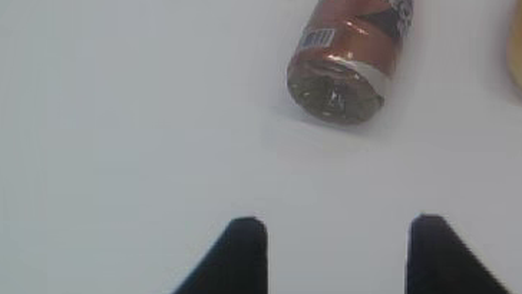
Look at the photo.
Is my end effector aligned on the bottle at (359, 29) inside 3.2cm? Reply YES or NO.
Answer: NO
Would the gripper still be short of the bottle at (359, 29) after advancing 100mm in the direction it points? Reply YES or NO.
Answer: YES
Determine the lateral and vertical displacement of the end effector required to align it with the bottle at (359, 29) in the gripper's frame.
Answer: 1.5cm right and 4.0cm down
